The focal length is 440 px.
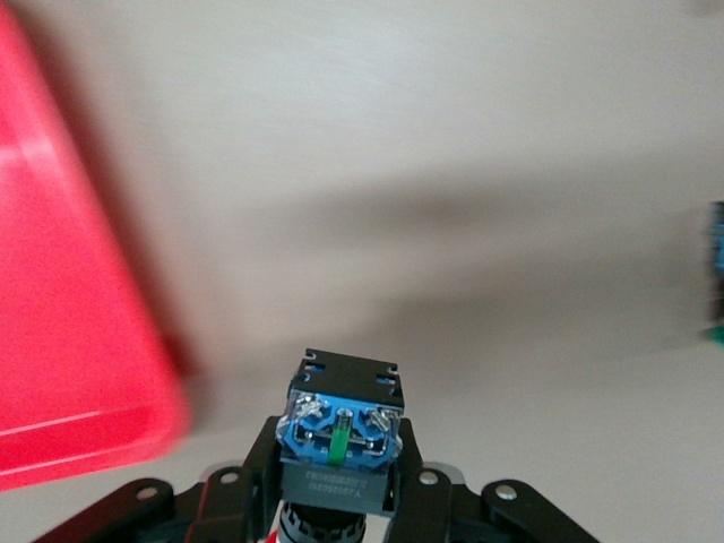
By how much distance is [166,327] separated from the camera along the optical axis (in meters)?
0.265

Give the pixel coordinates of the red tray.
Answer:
(68, 341)

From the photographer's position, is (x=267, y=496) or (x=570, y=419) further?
(x=570, y=419)

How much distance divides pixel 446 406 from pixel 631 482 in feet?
0.453

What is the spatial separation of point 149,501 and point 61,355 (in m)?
0.220

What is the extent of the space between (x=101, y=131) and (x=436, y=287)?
0.196 m

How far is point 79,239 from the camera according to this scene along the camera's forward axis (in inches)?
9.65

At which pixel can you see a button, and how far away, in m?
(341, 424), 0.132 m

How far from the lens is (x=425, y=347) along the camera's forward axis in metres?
0.262

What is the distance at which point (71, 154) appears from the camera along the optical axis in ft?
0.746

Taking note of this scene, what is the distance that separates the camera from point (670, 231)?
0.753 feet

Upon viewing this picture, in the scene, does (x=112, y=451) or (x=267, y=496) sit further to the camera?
(x=112, y=451)

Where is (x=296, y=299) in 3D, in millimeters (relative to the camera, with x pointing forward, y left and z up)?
(255, 40, -13)

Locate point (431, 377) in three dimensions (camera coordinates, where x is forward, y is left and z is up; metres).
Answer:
(0.269, -0.040, -0.062)

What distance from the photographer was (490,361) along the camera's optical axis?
0.863 ft

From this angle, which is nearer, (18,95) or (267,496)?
(267,496)

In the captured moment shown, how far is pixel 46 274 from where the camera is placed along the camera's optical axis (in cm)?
25.4

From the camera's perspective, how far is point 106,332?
266 mm

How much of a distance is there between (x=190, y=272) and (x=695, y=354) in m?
0.298
